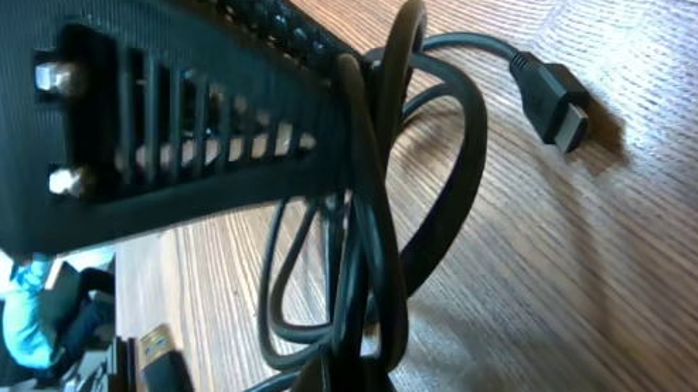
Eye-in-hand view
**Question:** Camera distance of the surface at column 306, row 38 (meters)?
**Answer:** about 0.109 m

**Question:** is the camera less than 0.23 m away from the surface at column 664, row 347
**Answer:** yes

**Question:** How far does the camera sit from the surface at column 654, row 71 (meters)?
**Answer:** about 0.144 m

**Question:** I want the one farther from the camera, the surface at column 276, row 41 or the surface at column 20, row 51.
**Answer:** the surface at column 276, row 41

